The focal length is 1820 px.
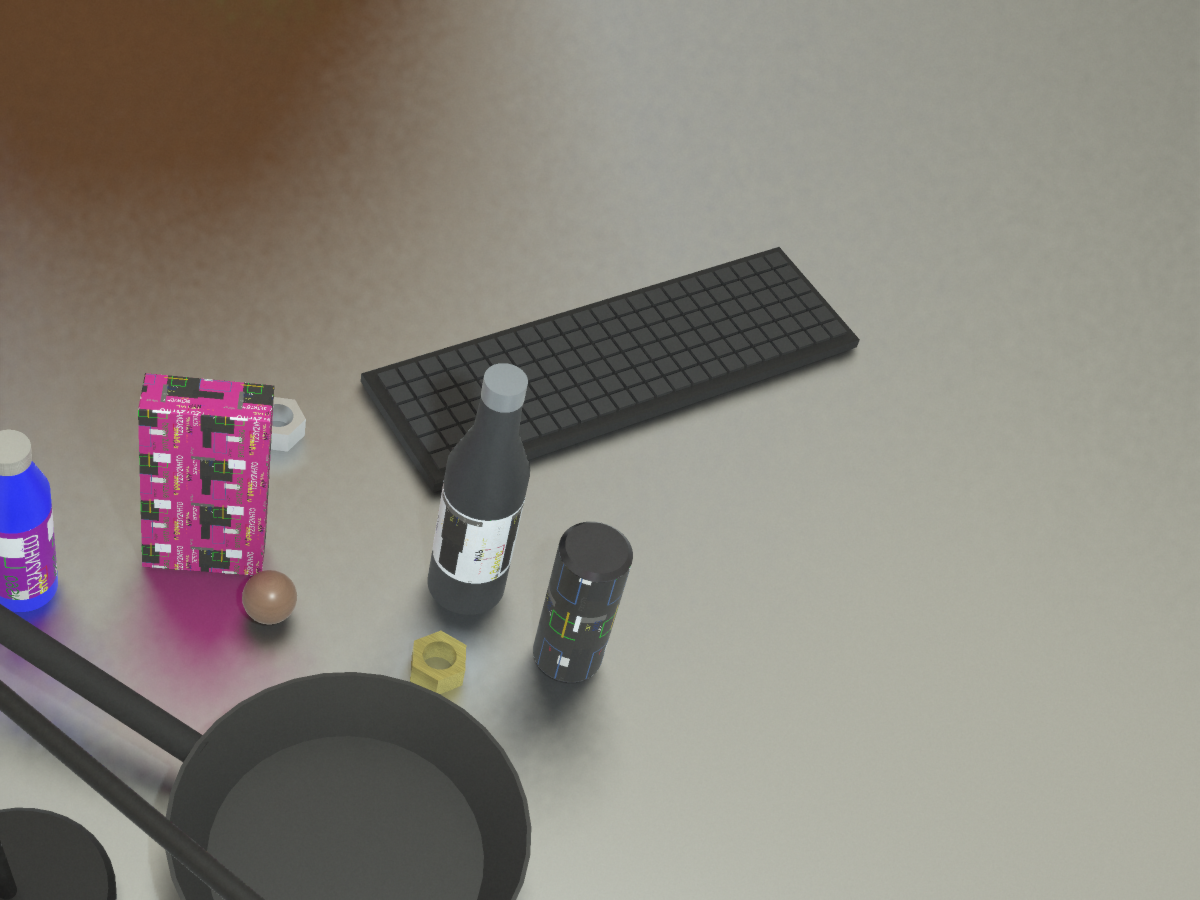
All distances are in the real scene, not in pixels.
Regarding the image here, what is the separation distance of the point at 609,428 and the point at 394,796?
39.5 centimetres

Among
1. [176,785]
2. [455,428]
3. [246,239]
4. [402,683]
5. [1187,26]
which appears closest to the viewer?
[176,785]

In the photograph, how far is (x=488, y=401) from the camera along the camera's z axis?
1.229m

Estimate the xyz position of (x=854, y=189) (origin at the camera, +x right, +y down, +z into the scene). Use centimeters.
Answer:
(25.2, -25.8, 179.7)

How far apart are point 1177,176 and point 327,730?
1.121 metres

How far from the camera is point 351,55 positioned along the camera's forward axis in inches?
70.83

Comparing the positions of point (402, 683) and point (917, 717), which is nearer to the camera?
point (402, 683)

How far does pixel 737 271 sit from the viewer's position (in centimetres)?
166.2

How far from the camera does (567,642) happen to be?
1314 millimetres

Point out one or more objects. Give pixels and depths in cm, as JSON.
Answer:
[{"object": "nut", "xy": [443, 650], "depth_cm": 134.3}, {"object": "ball", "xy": [269, 597], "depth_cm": 131.6}]

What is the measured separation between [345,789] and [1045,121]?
1.099 metres

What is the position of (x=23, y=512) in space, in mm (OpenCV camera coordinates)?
(-392, 42, 1235)

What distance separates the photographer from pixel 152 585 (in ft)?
4.424

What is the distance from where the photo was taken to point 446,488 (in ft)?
4.260

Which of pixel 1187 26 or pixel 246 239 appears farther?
pixel 1187 26

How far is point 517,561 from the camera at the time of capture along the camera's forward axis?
1.422 metres

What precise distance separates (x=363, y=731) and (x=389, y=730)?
0.019 m

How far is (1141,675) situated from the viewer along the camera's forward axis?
1455 millimetres
